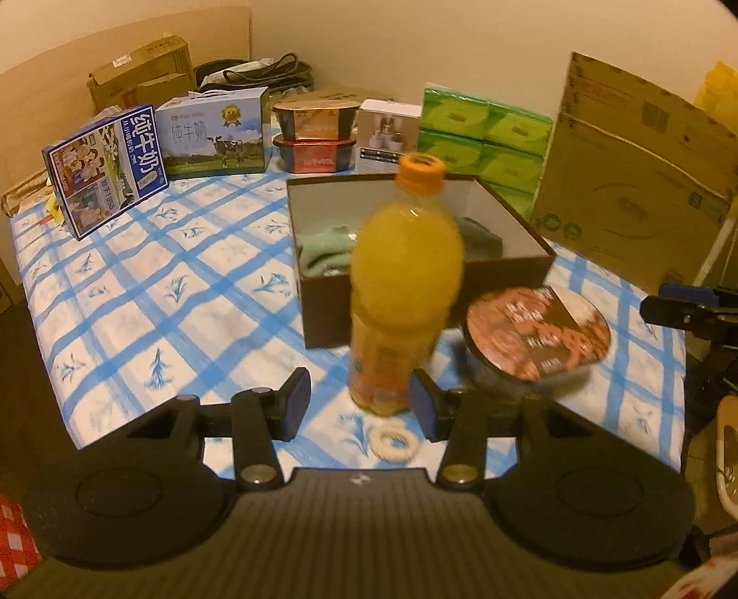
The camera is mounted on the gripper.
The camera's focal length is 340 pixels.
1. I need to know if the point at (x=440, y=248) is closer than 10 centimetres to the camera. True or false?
false
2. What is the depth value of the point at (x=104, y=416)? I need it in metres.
0.316 metres
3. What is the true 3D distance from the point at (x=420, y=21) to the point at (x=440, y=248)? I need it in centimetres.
122.8 centimetres
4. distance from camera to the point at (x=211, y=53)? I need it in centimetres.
128.5 centimetres
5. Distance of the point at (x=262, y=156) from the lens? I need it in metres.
0.779 metres
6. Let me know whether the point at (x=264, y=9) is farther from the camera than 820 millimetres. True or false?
true
